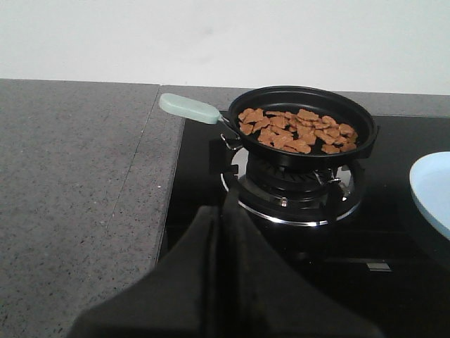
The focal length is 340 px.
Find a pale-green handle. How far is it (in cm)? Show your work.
Location: (177, 105)
Endpoints: (160, 100), (220, 117)
Apparent size = sqrt((220 - 160)^2 + (117 - 100)^2) = 62 px
Real size ≈ 6.4 cm
Distance from the camera = focal length * real size / apparent size = 340 * 6.4 / 62 = 35.1 cm
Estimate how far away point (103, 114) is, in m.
0.560
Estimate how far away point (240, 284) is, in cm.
8.0
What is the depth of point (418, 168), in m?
0.432
